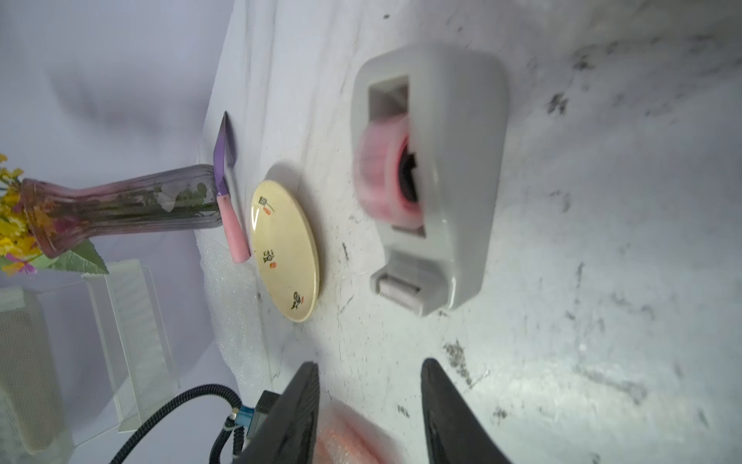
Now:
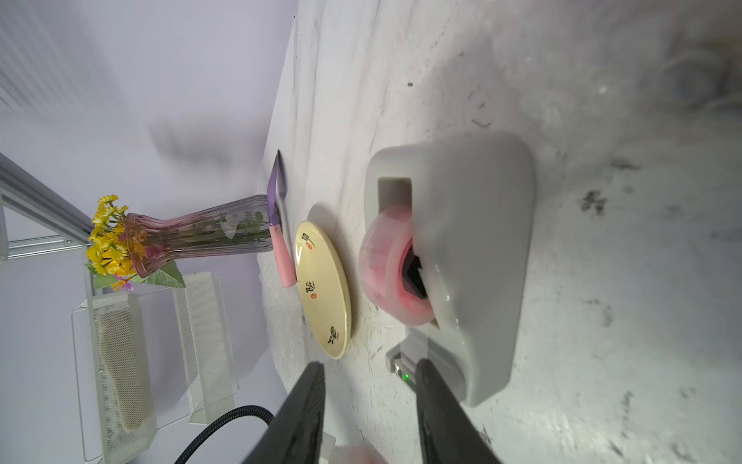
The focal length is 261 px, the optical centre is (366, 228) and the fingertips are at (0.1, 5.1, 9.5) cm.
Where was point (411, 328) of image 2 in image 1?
[393, 251]
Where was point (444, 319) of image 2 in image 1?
[433, 220]
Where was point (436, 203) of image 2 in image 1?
[434, 95]
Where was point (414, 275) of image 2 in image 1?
[408, 177]
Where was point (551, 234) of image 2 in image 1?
[521, 141]
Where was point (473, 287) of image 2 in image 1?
[461, 184]
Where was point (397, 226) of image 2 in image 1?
[391, 130]
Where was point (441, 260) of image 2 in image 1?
[437, 151]
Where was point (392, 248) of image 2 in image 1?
[389, 150]
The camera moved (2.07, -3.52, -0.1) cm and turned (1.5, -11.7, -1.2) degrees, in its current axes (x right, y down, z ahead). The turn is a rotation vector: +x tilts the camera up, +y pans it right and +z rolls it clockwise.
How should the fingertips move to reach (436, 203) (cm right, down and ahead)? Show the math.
Same point in image 1: (434, 95)
Lens distortion: small
Corrected for the turn = (434, 95) rotated by (-1.5, 11.7, 1.2) degrees = (497, 95)
Parallax in y = 95 - 203 = -108 px
Pixels from centre = 95 - 228 = -133 px
Depth = (focal length * move down - pixels from centre * move ahead) / parallax = (261 * (-3.52) - (-133) * (-0.1)) / (-108) = (-918.72 - 13.3) / (-108) = -932.02 / (-108) = 8.6 cm
Right of the camera = (x - centre x) * depth / focal length = (436 - 366) * 8.6 / 261 = 2.3 cm
Down from the camera = (y - centre y) * depth / focal length = (203 - 228) * 8.6 / 261 = -0.8 cm
From the fingertips = (right, down, depth) - fingertips = (2.3, -0.8, 8.6) - (0.1, 5.1, 9.5) = (2.2, -5.9, -0.9) cm
Is that point where the fingertips would close? no
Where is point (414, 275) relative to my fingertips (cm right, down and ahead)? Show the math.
Same point in image 1: (408, 177)
Lens distortion: small
Corrected for the turn = (408, 177) rotated by (-1.5, 11.7, 1.2) degrees = (466, 183)
Parallax in y = 183 - 275 = -92 px
Pixels from centre = 183 - 228 = -45 px
Depth = (focal length * move down - pixels from centre * move ahead) / parallax = (261 * (-3.52) - (-45) * (-0.1)) / (-92) = (-918.72 - 4.5) / (-92) = -923.22 / (-92) = 10.0 cm
Right of the camera = (x - centre x) * depth / focal length = (414 - 366) * 10.0 / 261 = 1.8 cm
Down from the camera = (y - centre y) * depth / focal length = (275 - 228) * 10.0 / 261 = 1.8 cm
From the fingertips = (right, down, depth) - fingertips = (1.8, 1.8, 10.0) - (0.1, 5.1, 9.5) = (1.7, -3.3, 0.5) cm
Is that point where the fingertips would close? no
